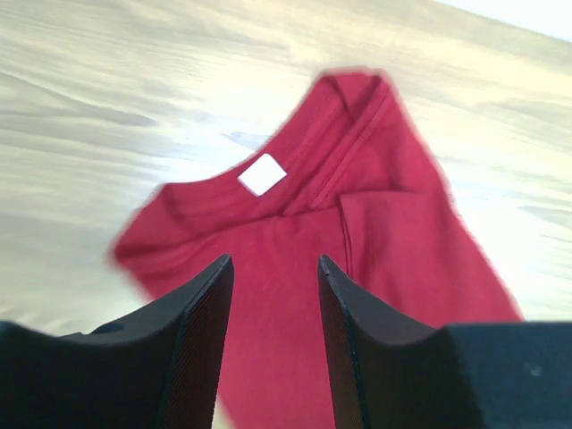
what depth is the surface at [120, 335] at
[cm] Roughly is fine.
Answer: 7 centimeters.
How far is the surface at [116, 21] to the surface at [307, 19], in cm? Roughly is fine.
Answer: 14 centimeters.
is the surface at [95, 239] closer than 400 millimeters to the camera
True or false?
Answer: True.
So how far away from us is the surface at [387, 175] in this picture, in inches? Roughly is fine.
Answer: 11 inches.
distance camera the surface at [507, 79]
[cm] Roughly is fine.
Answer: 28 centimeters.
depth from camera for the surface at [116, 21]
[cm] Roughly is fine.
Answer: 26 centimeters.
